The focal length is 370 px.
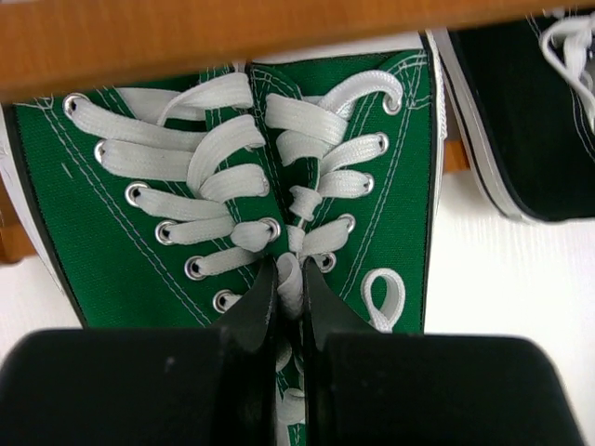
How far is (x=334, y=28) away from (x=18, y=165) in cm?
11.2

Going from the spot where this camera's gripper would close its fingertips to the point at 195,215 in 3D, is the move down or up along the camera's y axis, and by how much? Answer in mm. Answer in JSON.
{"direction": "up", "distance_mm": 22}

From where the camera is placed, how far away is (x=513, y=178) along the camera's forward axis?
20.4 cm

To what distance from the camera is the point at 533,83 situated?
0.181 m

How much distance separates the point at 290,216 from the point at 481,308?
7.61 inches

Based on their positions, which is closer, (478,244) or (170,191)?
(170,191)

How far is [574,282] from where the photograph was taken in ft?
0.878

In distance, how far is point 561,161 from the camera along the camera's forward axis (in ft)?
0.606

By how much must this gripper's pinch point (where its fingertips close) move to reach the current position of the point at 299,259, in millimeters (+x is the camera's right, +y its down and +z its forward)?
(4, -5, -10)

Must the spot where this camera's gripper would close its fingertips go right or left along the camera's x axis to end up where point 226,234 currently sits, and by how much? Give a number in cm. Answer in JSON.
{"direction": "left", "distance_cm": 2.3}

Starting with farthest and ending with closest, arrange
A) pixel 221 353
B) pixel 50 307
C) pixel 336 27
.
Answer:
pixel 50 307 > pixel 336 27 > pixel 221 353

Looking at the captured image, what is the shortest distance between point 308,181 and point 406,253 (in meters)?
0.054

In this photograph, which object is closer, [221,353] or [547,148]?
[221,353]

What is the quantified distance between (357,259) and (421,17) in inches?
3.45

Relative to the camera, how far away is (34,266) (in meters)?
0.234

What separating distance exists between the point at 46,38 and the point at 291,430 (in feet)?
0.477

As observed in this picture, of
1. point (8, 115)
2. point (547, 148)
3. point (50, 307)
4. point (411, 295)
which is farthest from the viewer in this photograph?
point (50, 307)

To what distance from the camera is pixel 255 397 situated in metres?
0.061

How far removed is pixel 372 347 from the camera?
0.116ft

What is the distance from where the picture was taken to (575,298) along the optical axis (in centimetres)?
26.8

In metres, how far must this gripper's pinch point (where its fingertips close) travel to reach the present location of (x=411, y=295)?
0.055

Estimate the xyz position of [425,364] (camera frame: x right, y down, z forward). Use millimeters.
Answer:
(11, 13, 33)

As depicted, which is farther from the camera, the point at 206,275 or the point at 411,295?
the point at 411,295

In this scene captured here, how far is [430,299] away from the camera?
258mm

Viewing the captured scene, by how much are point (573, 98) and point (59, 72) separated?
21.5 centimetres

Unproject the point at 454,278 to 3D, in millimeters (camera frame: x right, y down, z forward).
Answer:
(111, 38, 259)

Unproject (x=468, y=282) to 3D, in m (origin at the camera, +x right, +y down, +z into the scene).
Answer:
(0.121, 0.041, 0.260)
